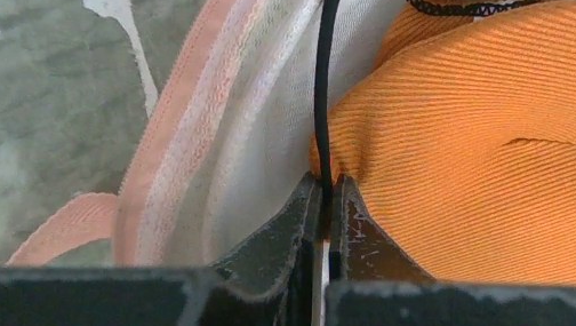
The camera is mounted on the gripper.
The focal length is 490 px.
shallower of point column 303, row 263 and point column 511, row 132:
Point column 303, row 263.
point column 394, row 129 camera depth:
13.1 centimetres.
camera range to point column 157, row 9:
13.2 centimetres.
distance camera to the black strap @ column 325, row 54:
12.3 centimetres.
